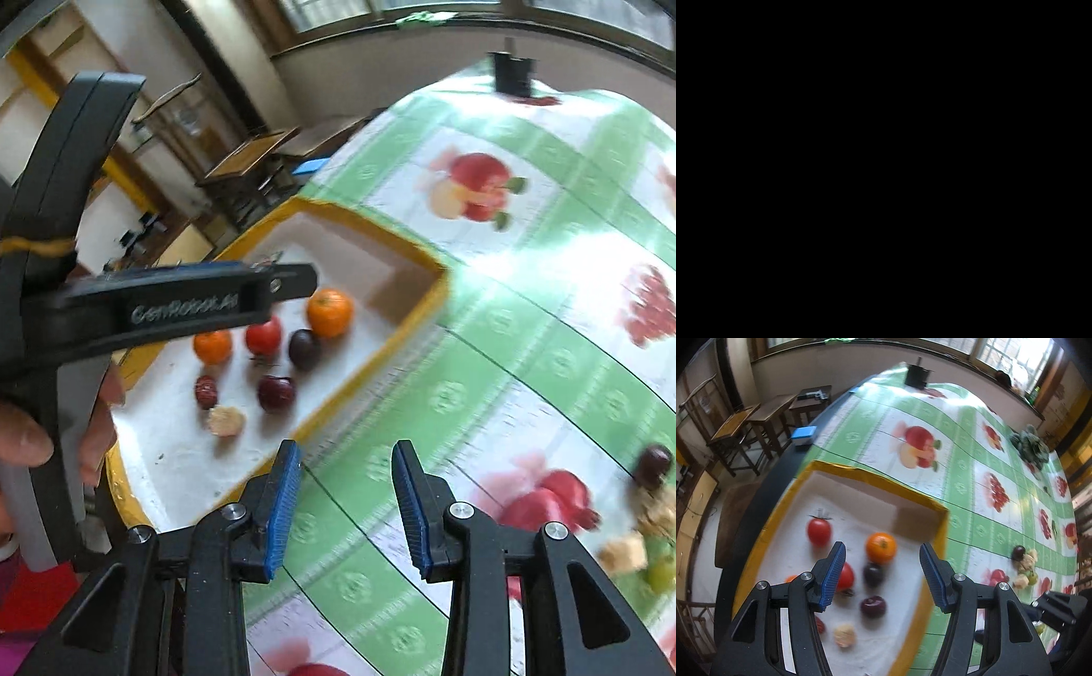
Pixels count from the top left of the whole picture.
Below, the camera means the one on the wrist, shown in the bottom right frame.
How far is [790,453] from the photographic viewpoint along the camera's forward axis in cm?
23.9

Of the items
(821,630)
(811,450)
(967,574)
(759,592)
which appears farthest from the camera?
(811,450)

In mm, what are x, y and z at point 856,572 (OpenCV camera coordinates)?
(-29, 75, 174)

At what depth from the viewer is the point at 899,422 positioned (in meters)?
0.251

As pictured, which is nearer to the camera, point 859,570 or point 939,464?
point 859,570

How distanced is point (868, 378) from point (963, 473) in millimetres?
452

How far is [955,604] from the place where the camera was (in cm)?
6.1

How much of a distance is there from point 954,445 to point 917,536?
202mm

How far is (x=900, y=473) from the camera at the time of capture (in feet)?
0.775

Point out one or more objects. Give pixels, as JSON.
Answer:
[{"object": "dark stem", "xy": [819, 518]}]

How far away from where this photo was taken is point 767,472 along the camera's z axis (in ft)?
3.518

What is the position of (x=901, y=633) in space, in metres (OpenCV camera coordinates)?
(0.024, 0.150, 0.147)

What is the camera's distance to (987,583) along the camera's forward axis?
0.185m

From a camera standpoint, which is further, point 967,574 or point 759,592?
point 967,574

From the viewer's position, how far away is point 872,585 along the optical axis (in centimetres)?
15.8

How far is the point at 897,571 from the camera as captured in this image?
0.182 metres

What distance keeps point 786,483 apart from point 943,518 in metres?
0.228

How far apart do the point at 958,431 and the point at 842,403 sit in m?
0.277
